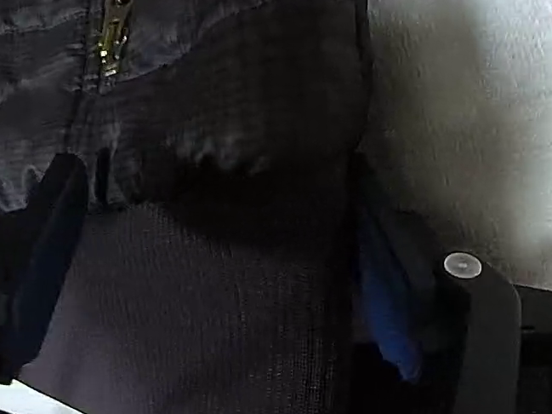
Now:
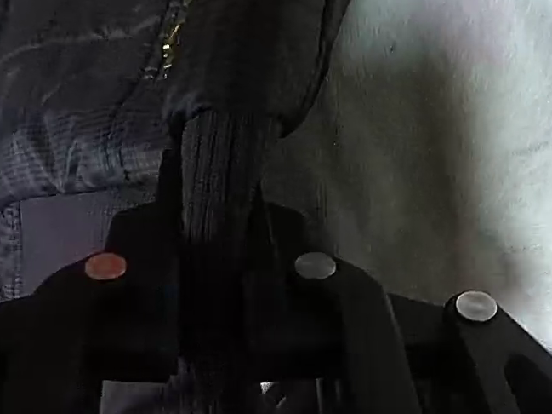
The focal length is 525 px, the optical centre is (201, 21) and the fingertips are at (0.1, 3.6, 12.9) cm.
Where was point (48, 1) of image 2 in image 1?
out of view
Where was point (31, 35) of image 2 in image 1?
out of view
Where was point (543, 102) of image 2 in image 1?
[515, 39]
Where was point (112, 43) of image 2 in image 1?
[27, 35]
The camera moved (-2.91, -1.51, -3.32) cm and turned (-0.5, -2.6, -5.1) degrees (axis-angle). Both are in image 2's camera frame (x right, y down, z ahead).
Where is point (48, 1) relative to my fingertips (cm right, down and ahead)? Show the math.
In image 1: out of view, so can't triangulate
Depth by eye ≈ 28.2 cm
Right of the camera ≈ -8.5 cm
Down from the camera ≈ -1.1 cm
Offset = (right, down, depth) − fingertips = (-8.5, -1.1, 28.2) − (0.1, 3.6, 12.9) = (-8.6, -4.7, 15.3) cm
Between the fingers? no
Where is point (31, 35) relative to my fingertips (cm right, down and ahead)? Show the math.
In image 1: out of view, so can't triangulate
Depth by eye ≈ 27.3 cm
Right of the camera ≈ -9.2 cm
Down from the camera ≈ 0.7 cm
Offset = (right, down, depth) − fingertips = (-9.2, 0.7, 27.3) − (0.1, 3.6, 12.9) = (-9.3, -2.9, 14.4) cm
Between the fingers? no
